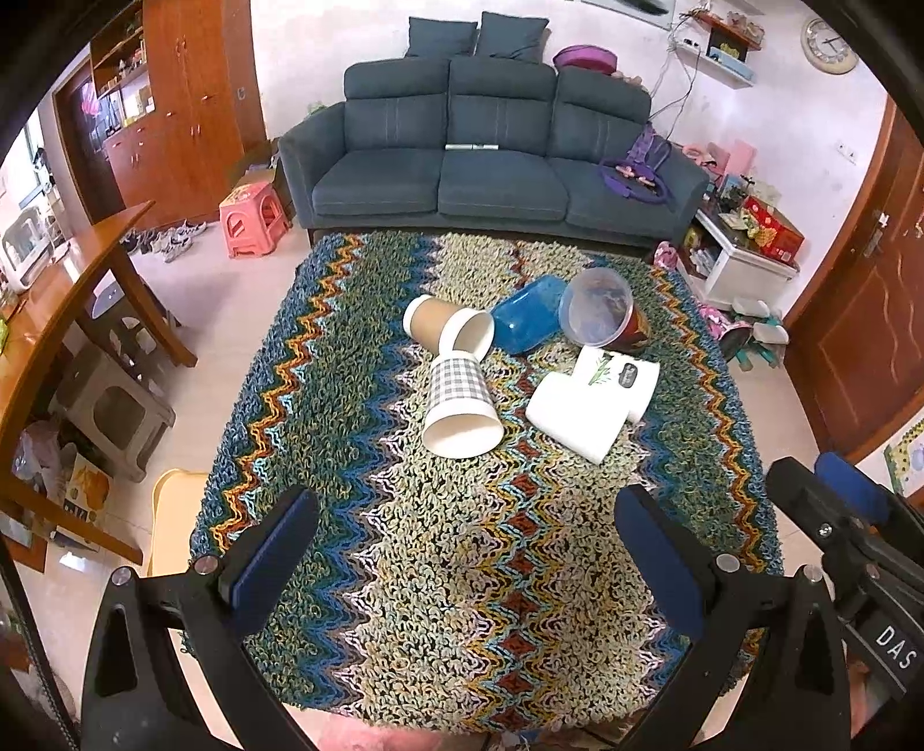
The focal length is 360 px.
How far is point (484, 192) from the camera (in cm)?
132.0
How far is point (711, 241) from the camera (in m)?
1.47
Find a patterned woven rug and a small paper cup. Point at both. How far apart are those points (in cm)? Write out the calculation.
Patterned woven rug: pixel (479, 593), depth ≈ 26.2 cm
Small paper cup: pixel (463, 426), depth ≈ 34.4 cm
Gap across the image ≈ 13.5 cm
Depth gap = 34.4 - 26.2 = 8.2 cm
Straight-line distance = √(gap across the image² + depth gap²) = √(13.5² + 8.2²) = 15.8 cm
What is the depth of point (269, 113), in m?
1.48
